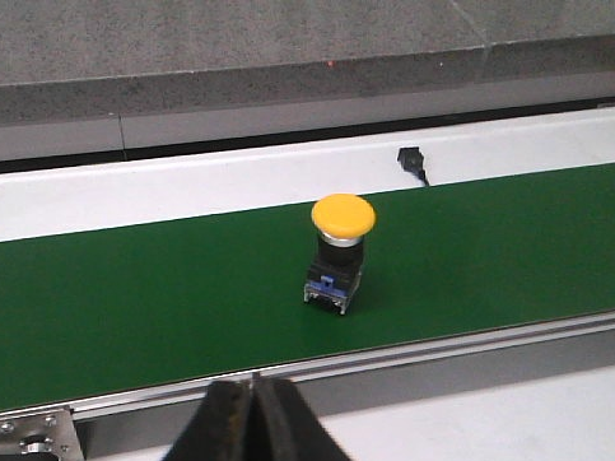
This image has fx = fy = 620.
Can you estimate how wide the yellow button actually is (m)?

0.036 meters.

